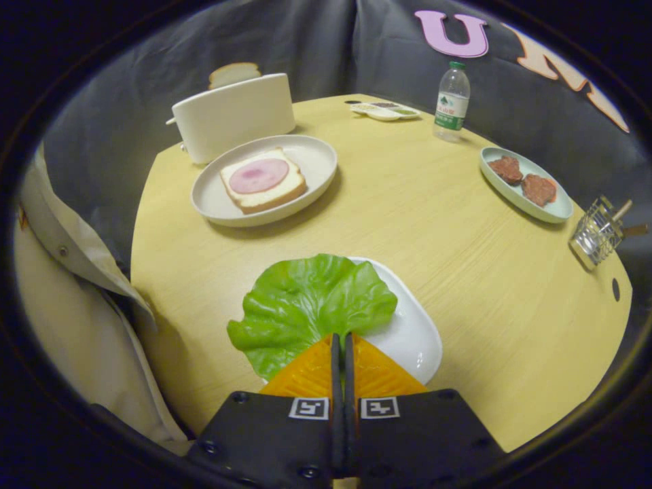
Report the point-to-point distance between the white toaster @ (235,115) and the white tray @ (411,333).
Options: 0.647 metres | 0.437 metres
0.437 metres
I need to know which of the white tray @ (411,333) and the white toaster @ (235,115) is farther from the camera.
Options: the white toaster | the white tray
the white toaster
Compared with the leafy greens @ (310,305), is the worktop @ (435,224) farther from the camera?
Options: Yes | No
Yes
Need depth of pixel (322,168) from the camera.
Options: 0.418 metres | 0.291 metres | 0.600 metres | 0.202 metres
0.291 metres
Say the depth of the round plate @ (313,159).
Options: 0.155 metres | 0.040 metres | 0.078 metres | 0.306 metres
0.306 metres
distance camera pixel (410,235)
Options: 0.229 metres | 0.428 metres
0.229 metres
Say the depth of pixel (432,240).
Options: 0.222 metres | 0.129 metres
0.222 metres
